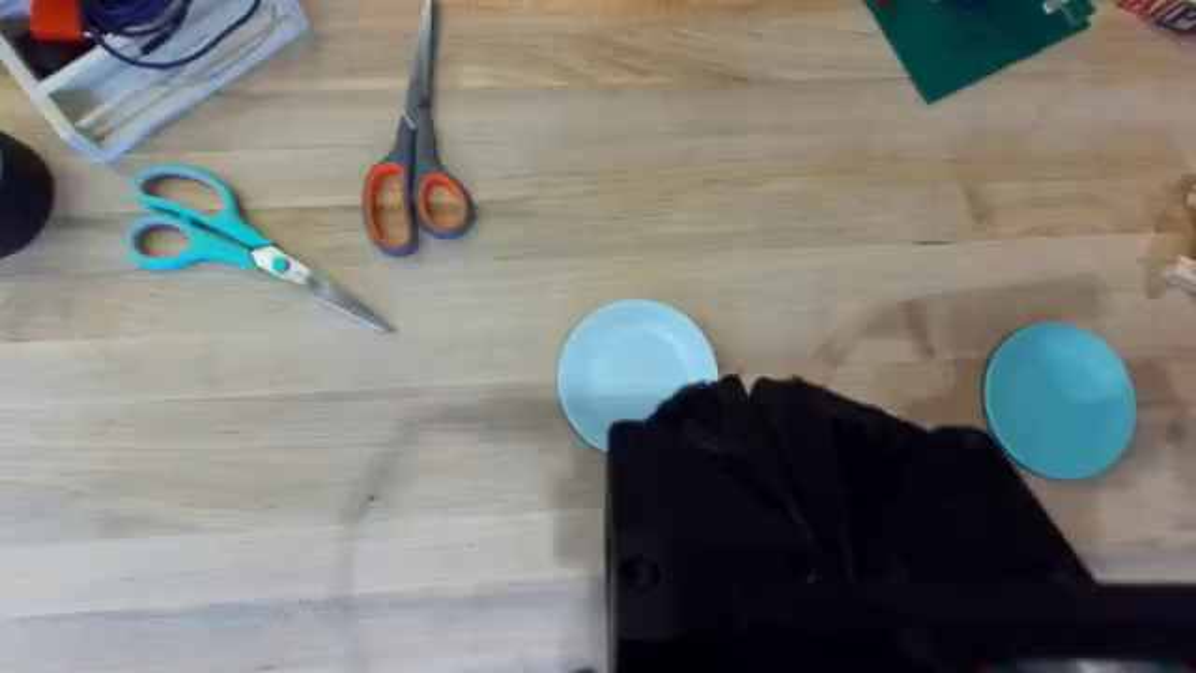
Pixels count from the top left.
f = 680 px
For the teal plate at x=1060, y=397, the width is 11.6 centimeters.
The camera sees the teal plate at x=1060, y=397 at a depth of 50.5 centimeters.
